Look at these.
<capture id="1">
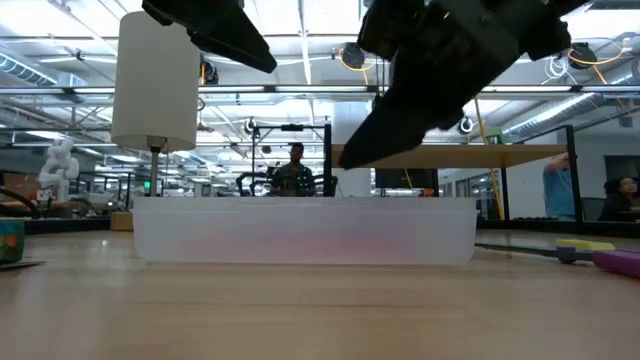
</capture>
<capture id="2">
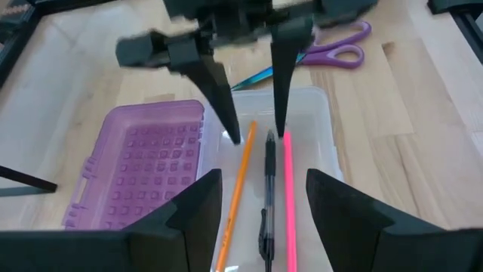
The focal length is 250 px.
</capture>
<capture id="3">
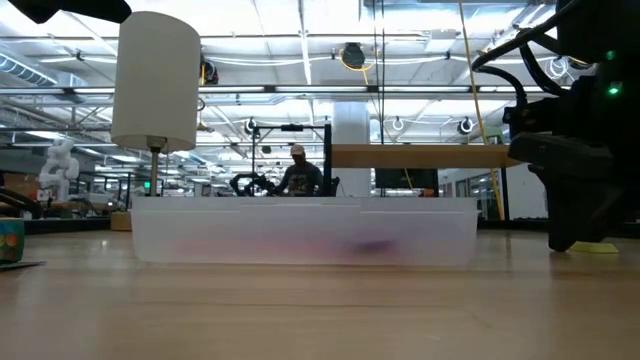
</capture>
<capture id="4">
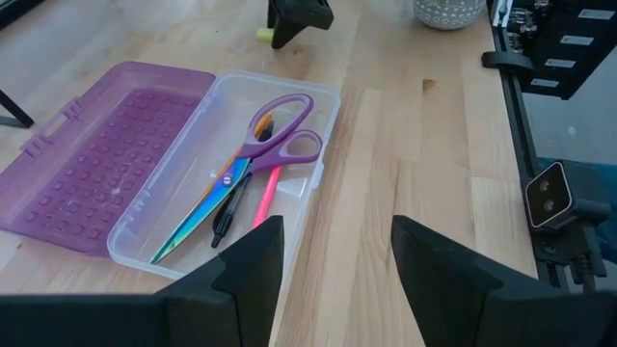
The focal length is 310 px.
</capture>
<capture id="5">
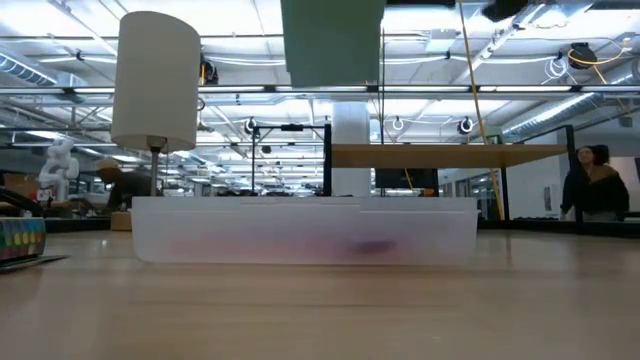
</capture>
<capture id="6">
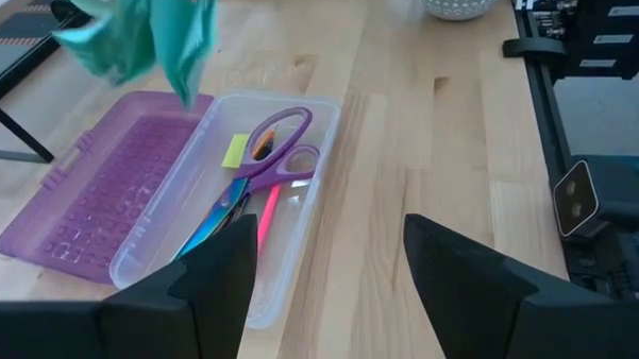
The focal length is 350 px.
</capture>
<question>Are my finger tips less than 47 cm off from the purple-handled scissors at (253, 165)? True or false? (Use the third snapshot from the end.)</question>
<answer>True</answer>
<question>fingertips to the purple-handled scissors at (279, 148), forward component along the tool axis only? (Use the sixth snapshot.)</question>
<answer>Around 21.2 cm to go.</answer>
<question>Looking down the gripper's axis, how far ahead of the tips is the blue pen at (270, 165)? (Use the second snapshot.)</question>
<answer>Around 13.6 cm forward.</answer>
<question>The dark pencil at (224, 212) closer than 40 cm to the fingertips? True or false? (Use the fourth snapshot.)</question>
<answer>True</answer>
